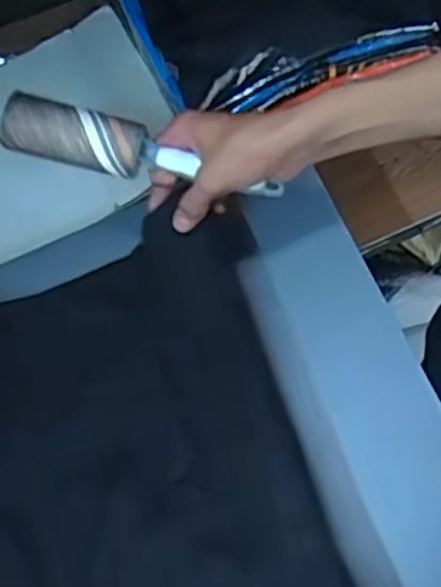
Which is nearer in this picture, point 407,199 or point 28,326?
point 28,326

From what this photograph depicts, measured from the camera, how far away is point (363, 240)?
1124mm

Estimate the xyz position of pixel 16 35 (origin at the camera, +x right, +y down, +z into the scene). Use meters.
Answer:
(-0.253, -0.325, 0.908)

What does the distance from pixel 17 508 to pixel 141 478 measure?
9.4 centimetres

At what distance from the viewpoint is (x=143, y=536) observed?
0.580 meters

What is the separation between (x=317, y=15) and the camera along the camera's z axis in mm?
661

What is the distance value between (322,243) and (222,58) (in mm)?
198

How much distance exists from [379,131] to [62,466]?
14.13 inches

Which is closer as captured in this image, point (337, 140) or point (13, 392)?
point (337, 140)

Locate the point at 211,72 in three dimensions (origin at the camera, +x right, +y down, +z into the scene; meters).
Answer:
(-0.008, -0.209, 0.661)

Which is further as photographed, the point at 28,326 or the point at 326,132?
the point at 28,326

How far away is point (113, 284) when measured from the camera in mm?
645

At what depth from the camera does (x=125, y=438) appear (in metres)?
0.598

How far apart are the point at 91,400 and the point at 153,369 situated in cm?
5.4

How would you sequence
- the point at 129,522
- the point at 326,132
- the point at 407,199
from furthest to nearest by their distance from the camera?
1. the point at 407,199
2. the point at 129,522
3. the point at 326,132

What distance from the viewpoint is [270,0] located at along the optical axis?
0.659 meters

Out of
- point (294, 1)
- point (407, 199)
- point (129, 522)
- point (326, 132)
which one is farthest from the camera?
point (407, 199)

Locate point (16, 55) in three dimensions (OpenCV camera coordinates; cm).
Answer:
(-23.6, -28.0, 84.8)

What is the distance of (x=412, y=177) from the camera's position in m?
1.099

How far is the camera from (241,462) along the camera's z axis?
23.27 inches

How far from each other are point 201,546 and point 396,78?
1.264 feet

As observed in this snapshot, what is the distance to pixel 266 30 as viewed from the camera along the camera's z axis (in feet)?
2.125

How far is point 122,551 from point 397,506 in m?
0.217
